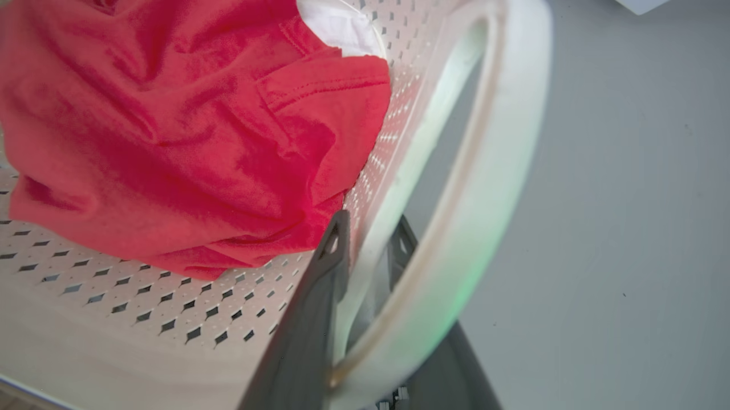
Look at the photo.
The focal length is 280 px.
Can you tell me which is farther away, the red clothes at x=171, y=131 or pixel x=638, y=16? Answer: pixel x=638, y=16
